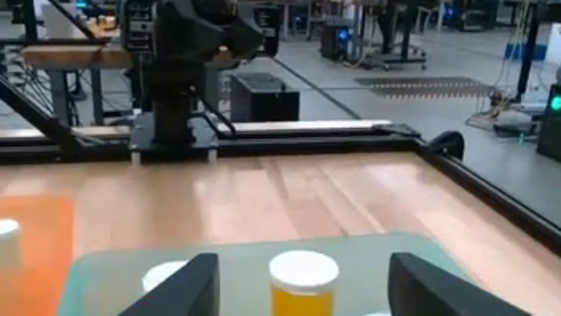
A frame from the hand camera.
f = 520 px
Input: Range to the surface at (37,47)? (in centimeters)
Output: About 241.0 centimeters.
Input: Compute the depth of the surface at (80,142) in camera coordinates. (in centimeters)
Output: Estimated at 73.0 centimeters.
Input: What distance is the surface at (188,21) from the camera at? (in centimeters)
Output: It's 53.3 centimeters away.
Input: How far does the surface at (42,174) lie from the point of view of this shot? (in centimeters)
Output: Depth: 67.9 centimeters.
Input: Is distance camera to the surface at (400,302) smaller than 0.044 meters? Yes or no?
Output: No.
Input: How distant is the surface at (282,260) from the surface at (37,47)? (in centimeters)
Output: Looks like 243.0 centimeters.
